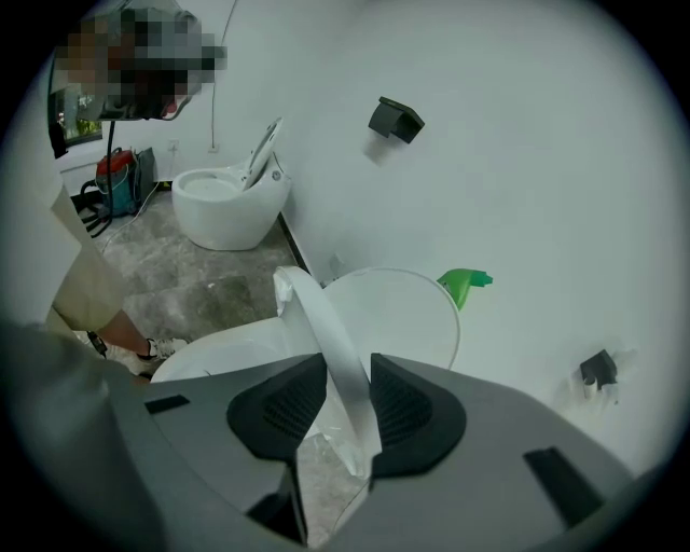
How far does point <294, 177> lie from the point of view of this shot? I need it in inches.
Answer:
roughly 42.5 in
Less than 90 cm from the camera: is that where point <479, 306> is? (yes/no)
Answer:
yes
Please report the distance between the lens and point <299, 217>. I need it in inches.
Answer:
roughly 43.2 in
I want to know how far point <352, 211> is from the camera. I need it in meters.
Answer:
roughly 0.756 m
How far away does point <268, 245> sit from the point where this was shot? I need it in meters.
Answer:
roughly 1.157 m
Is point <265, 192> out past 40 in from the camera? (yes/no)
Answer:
no
